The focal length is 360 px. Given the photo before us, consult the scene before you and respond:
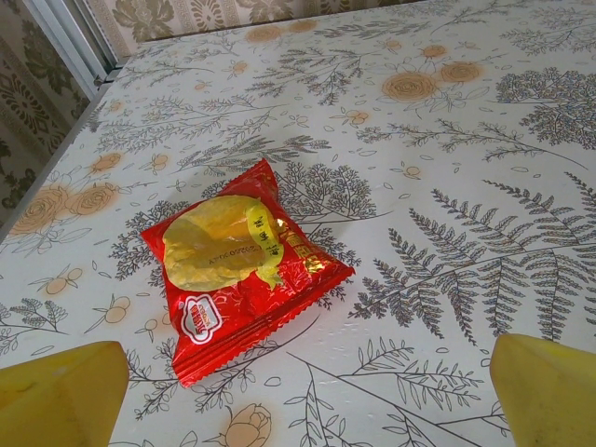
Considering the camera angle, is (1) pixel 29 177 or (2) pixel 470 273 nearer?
(2) pixel 470 273

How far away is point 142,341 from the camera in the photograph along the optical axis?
174mm

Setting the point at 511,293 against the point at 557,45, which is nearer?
the point at 511,293

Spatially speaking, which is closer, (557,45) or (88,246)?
(88,246)

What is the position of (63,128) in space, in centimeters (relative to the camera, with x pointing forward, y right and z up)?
(39.8, -26.3, 10.6)

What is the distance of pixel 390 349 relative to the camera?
15.4 cm

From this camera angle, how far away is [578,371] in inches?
2.67

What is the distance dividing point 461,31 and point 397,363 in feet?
0.985

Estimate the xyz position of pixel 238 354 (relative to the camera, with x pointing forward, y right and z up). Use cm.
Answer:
(14.9, -2.6, -5.4)

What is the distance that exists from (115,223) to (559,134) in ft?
0.919

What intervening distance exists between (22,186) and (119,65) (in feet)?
0.599

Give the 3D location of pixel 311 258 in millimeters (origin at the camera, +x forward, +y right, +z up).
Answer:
(166, 5, -16)

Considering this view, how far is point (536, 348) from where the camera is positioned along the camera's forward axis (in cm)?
7.8

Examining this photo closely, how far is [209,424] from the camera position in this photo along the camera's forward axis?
0.479 feet

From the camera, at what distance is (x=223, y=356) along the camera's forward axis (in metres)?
0.149

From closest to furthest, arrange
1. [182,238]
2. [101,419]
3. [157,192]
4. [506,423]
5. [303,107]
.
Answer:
[101,419]
[506,423]
[182,238]
[157,192]
[303,107]

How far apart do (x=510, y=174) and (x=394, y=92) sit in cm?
11.0

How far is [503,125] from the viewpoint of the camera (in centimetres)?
23.1

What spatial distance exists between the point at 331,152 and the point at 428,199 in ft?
0.238

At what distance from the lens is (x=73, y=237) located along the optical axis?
0.228 m

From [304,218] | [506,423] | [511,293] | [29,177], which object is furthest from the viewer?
[29,177]

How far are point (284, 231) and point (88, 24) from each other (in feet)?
1.291

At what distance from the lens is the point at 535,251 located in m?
0.172
